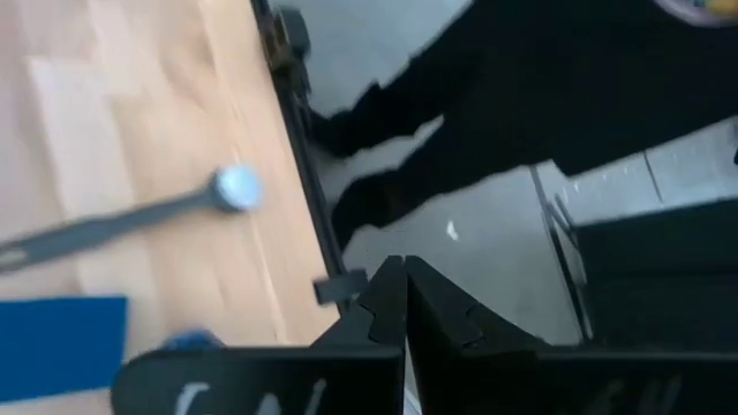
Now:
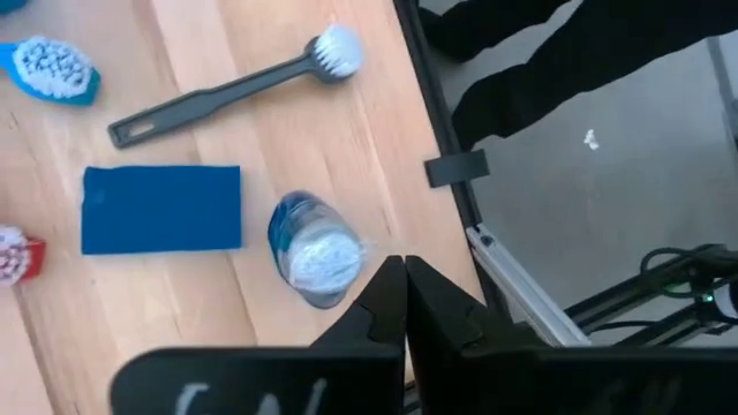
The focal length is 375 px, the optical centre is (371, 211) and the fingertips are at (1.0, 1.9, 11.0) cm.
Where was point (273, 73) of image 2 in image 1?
[173, 205]
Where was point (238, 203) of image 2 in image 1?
[122, 335]
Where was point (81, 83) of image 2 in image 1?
out of view
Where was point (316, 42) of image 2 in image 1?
[219, 176]
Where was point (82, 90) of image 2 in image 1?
out of view
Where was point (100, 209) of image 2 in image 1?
out of view
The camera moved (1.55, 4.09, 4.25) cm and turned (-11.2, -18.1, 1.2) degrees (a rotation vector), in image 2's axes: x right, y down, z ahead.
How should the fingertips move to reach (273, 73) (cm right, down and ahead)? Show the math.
Same point in image 1: (173, 205)
Lens distortion: small
With the camera's turn undone = (173, 205) rotated by (11.2, 18.1, -1.2) degrees = (304, 137)
Parallax in y = 137 - 73 = 64 px
Pixels from centre = 137 - 211 = -74 px
Depth = (focal length * move down - pixels from centre * move ahead) / parallax = (375 * 4.09 - (-74) * 4.25) / 64 = (1533.75 - (-314.5)) / 64 = 1848.25 / 64 = 28.9 cm
Right of the camera = (x - centre x) * depth / focal length = (273 - 371) * 28.9 / 375 = -7.6 cm
Down from the camera = (y - centre y) * depth / focal length = (73 - 211) * 28.9 / 375 = -10.6 cm
Offset = (right, down, depth) - fingertips = (-7.6, -10.6, 28.9) - (1.0, 1.9, 11.0) = (-8.6, -12.5, 17.9) cm
Between the fingers? no
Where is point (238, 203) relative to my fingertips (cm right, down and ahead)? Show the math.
Same point in image 1: (122, 335)
Lens distortion: small
With the camera's turn undone = (122, 335) rotated by (11.2, 18.1, -1.2) degrees = (275, 250)
Parallax in y = 250 - 203 = 47 px
Pixels from centre = 250 - 211 = 39 px
Depth = (focal length * move down - pixels from centre * move ahead) / parallax = (375 * 4.09 - 39 * 4.25) / 47 = (1533.75 - 165.75) / 47 = 1368 / 47 = 29.1 cm
Right of the camera: about -10.5 cm
Down from the camera: about -0.6 cm
Offset = (right, down, depth) - fingertips = (-10.5, -0.6, 29.1) - (1.0, 1.9, 11.0) = (-11.5, -2.5, 18.1) cm
Between the fingers? no
